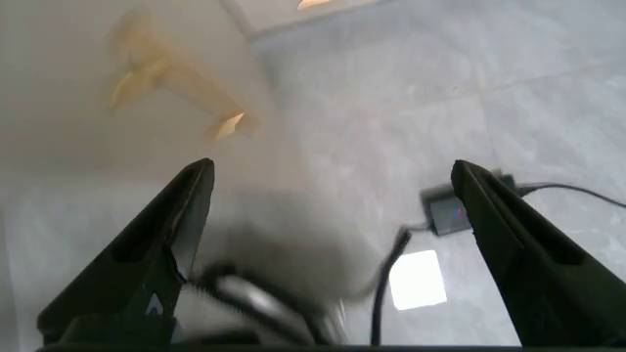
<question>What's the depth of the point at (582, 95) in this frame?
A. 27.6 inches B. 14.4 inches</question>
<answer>A. 27.6 inches</answer>
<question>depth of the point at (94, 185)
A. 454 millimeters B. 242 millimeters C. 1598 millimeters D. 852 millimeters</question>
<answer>D. 852 millimeters</answer>
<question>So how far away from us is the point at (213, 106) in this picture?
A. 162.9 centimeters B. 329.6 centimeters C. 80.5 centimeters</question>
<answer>C. 80.5 centimeters</answer>
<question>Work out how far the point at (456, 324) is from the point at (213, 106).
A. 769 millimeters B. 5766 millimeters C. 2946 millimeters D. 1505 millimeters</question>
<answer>A. 769 millimeters</answer>
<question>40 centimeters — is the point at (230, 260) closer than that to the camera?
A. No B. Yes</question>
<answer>A. No</answer>
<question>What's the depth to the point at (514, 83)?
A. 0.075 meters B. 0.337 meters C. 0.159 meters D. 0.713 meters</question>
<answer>D. 0.713 meters</answer>
